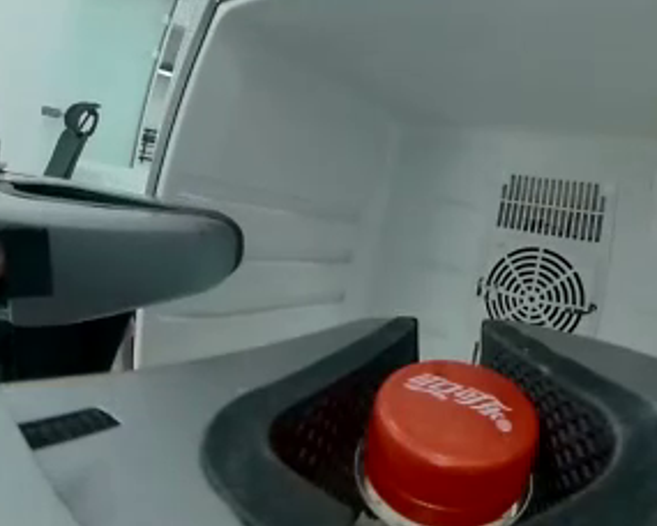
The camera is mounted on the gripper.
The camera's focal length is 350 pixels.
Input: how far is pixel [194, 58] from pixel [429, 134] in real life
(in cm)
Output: About 21.6 centimetres.
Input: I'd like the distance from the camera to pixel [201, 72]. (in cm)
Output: About 20.5 centimetres.
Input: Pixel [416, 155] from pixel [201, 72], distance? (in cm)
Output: About 20.7 centimetres.
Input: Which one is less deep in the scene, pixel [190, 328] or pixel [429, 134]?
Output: Pixel [190, 328].
